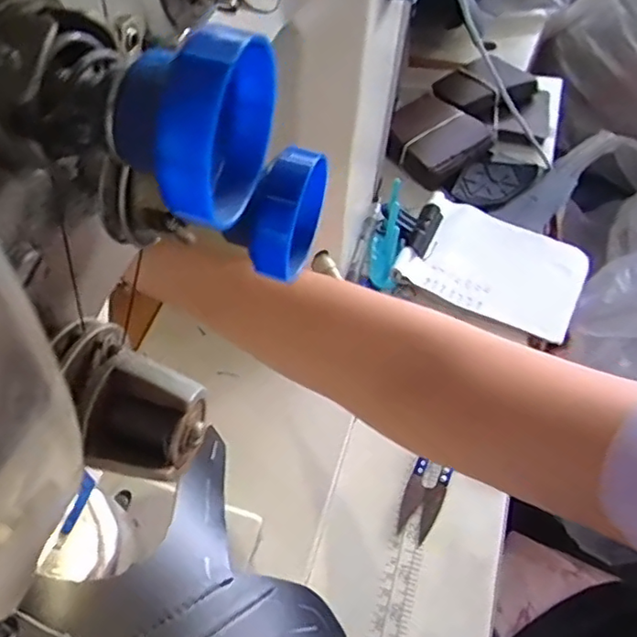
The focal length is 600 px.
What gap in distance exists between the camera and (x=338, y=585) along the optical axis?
382 mm

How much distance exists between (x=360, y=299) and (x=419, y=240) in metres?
0.238

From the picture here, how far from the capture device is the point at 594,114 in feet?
2.620

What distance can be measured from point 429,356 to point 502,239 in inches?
11.26

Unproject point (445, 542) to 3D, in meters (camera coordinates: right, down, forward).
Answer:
(0.085, 0.151, 0.401)

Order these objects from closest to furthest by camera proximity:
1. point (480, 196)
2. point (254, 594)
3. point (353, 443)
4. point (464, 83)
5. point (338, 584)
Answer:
point (254, 594), point (338, 584), point (353, 443), point (480, 196), point (464, 83)

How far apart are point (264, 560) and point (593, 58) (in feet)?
2.566

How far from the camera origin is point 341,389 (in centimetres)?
34.0

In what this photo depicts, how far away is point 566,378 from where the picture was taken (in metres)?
0.273

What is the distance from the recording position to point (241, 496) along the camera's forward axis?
0.405 metres

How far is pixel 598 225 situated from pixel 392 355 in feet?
2.005

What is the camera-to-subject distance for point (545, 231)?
1.848 feet

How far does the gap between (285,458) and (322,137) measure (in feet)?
0.736

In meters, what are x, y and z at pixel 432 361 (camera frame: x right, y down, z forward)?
(0.057, 0.022, 0.297)

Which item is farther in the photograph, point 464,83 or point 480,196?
point 464,83

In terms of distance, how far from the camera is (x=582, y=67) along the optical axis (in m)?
0.841

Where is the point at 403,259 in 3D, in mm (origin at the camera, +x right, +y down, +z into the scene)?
(74, -51, 519)

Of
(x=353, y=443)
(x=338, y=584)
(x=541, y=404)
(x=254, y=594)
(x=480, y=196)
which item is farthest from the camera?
(x=480, y=196)

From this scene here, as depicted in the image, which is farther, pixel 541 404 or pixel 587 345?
pixel 587 345

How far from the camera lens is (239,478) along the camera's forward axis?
41.1cm

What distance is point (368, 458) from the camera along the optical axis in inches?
16.66

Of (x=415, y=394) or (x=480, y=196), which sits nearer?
(x=415, y=394)

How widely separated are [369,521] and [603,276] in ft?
1.201
